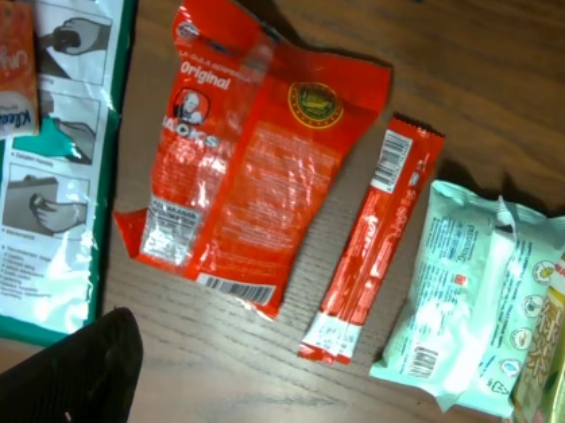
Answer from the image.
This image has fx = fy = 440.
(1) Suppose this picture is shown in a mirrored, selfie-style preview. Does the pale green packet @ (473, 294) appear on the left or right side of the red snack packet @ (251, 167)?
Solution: left
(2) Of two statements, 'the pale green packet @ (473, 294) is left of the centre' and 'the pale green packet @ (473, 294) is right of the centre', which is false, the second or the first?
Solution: the first
